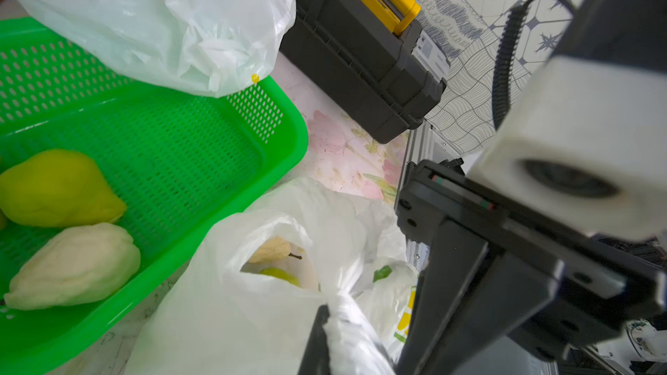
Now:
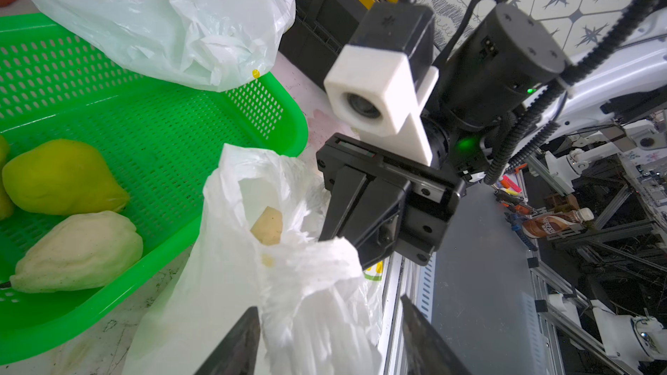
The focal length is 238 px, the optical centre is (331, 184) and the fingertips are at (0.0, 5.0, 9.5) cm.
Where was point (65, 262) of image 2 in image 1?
[62, 279]
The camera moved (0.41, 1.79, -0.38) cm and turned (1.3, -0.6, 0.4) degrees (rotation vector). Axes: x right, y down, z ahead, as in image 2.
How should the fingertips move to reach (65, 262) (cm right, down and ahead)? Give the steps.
In image 1: (62, 279)
Lens distortion: small
With the camera's turn undone = (62, 279) rotated by (-1.3, 0.6, -0.4) degrees = (66, 286)
Shift in y = 286 - 262 = 24 px
Pixels from centre = 286 - 184 = 102 px
Depth = (focal length * move down - pixels from centre * move ahead) / shift = (238 * 1.79 - 102 * (-0.38)) / 24 = (426.02 - (-38.76)) / 24 = 464.78 / 24 = 19.4 cm
Right of the camera ≈ -21.7 cm
Down from the camera ≈ 6.0 cm
From the fingertips = (right, down, depth) - fingertips = (-21.7, 6.0, 19.4) - (0.0, 5.0, 9.5) = (-21.7, 1.0, 9.9) cm
Between the fingers? no
